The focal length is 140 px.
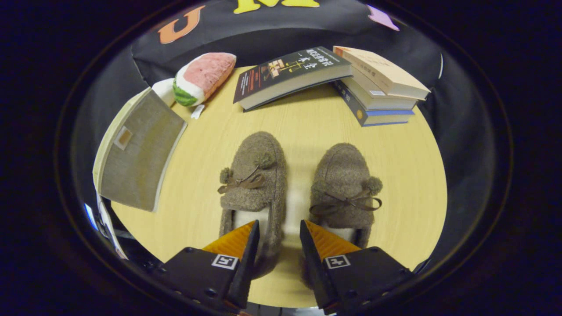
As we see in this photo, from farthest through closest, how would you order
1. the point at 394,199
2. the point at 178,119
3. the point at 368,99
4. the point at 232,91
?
the point at 232,91 → the point at 178,119 → the point at 368,99 → the point at 394,199

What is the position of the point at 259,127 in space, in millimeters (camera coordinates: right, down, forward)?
(-51, -76, 275)

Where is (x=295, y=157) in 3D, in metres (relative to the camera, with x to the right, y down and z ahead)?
(0.018, -0.005, 0.240)

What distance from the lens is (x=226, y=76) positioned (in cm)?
34.8

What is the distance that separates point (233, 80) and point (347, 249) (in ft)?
1.765

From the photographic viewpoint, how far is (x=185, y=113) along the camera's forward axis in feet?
1.089

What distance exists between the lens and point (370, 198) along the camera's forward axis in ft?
0.422

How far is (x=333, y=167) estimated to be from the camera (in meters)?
0.161

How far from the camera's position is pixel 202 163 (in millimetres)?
250

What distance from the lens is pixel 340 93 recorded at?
0.307 meters

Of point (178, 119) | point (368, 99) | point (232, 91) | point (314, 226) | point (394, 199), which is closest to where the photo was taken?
point (314, 226)

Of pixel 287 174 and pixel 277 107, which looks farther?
pixel 277 107

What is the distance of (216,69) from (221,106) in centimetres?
15.5

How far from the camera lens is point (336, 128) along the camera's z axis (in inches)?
10.29

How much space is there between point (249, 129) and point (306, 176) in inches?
6.07

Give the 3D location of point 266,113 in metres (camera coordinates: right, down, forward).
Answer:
(-0.041, -0.119, 0.293)

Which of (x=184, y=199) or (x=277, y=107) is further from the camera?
(x=277, y=107)

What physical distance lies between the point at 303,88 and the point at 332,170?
208 millimetres

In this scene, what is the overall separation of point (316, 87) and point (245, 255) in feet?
1.341

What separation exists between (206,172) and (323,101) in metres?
0.310

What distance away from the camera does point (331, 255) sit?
0.072m

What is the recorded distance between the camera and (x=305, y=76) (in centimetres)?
22.7

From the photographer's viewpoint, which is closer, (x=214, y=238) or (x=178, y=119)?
(x=214, y=238)
